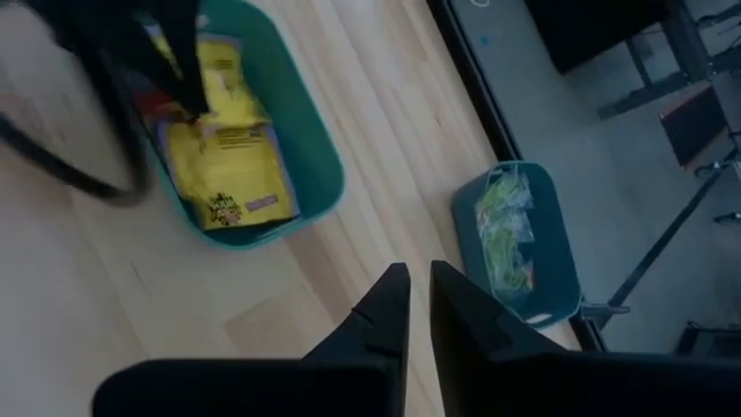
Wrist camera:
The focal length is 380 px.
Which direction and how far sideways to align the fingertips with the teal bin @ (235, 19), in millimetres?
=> 105 millimetres left, approximately.
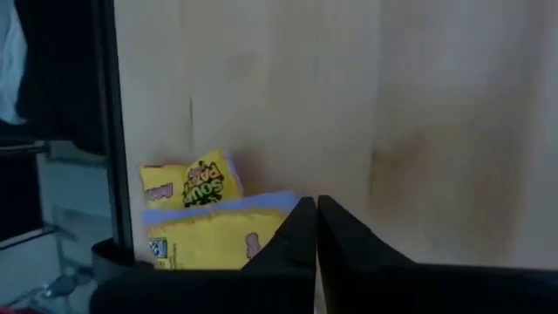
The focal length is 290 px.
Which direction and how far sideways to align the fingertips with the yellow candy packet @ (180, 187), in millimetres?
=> 58 millimetres left, approximately.
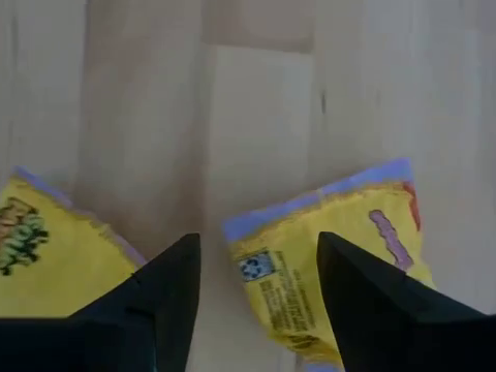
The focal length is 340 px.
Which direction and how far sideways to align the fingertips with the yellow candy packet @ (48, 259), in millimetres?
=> 66 millimetres left, approximately.
